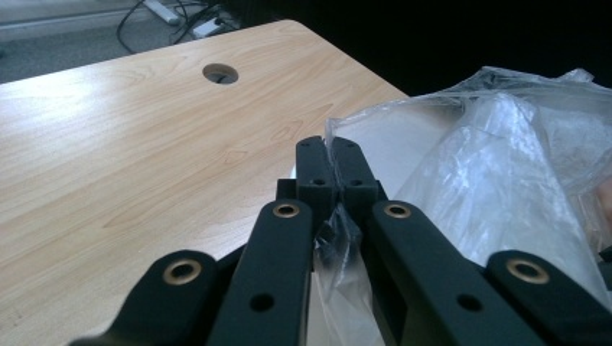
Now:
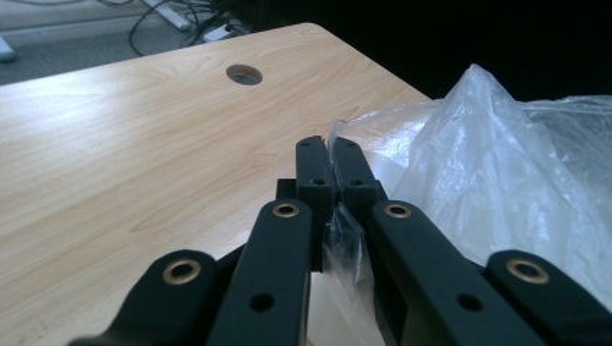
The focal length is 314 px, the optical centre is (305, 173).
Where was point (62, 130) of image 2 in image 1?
[38, 131]
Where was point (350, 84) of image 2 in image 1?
[325, 81]
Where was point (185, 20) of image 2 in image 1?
[174, 14]
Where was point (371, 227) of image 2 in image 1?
on the gripper
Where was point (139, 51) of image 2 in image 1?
[127, 46]
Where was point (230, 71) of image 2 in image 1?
[206, 70]
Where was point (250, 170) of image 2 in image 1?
[221, 168]
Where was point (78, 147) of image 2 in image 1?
[54, 148]
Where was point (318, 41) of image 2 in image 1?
[297, 38]
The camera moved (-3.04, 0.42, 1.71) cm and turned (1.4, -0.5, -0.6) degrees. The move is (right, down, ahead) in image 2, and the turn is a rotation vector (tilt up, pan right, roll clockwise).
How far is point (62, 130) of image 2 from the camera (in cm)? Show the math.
In image 1: (38, 131)
Lens distortion: small
Corrected for the turn = (38, 131) rotated by (-1.4, 0.5, 0.6) degrees = (44, 136)
Parallax in x = 44 - 62 = -18 px
Pixels from centre = 44 - 305 = -261 px
Depth = (focal length × move right - pixels from centre × move ahead) / parallax = (314 × (-3.04) - (-261) × 1.71) / (-18) = (-954.56 - (-446.31)) / (-18) = -508.25 / (-18) = 28.2 cm
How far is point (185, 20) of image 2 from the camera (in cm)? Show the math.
In image 1: (174, 14)
Lens distortion: small
Corrected for the turn = (174, 14) rotated by (-1.4, 0.5, 0.6) degrees = (180, 23)
Parallax in x = 180 - 185 = -5 px, too small to triangulate
Estimated depth ≈ 162.3 cm
